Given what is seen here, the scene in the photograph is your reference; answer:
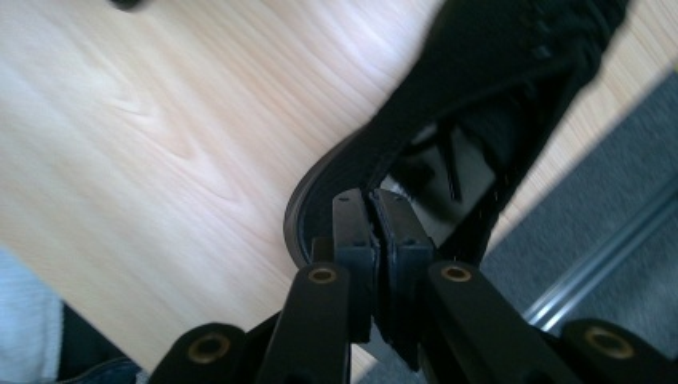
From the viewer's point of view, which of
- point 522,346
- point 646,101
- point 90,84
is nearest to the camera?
point 522,346

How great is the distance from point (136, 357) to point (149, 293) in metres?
0.043

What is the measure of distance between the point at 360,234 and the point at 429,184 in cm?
15.0

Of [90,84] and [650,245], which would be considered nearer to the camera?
[90,84]

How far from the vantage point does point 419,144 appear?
220mm

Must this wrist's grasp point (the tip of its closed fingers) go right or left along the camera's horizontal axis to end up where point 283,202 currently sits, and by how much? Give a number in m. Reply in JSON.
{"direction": "left", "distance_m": 0.044}

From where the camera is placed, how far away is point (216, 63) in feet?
0.703

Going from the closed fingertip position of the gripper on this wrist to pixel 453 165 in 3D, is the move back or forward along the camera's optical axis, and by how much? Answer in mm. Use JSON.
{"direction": "forward", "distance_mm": 108}

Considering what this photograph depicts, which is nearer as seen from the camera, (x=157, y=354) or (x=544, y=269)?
(x=157, y=354)

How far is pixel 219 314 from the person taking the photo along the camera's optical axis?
0.738 ft

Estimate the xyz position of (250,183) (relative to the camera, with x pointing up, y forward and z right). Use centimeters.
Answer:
(0.6, 22.2, -5.6)

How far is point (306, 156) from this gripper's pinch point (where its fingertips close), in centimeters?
11.9

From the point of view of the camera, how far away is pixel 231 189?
0.724 ft

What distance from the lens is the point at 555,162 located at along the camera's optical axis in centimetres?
24.2

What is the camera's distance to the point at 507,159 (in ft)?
0.710

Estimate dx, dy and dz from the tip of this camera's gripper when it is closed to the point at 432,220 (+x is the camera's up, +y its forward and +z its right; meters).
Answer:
(-0.012, 0.112, 0.052)

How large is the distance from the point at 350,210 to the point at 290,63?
15.2 cm

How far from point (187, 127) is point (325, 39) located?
102 millimetres

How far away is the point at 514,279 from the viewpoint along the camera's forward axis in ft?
3.047

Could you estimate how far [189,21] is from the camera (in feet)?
0.693

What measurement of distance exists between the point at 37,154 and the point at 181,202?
88 mm

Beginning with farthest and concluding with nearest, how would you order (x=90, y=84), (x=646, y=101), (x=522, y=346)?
(x=646, y=101) → (x=90, y=84) → (x=522, y=346)

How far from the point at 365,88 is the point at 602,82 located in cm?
16.8

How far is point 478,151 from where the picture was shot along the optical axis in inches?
8.57

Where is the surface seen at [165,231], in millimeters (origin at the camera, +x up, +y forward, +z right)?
(-25, 218, -109)

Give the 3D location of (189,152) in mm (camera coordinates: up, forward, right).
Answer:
(24, 216, -93)

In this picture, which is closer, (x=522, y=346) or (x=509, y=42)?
(x=522, y=346)
